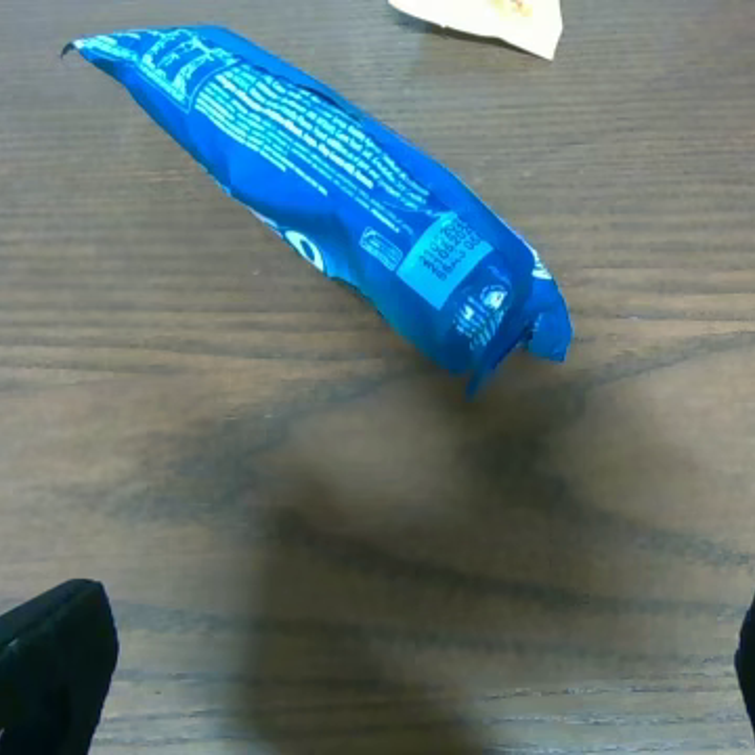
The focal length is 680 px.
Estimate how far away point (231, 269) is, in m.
0.230
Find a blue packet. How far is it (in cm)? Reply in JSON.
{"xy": [376, 212], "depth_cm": 18.9}
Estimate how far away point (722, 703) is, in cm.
17.7
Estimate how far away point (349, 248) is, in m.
0.197
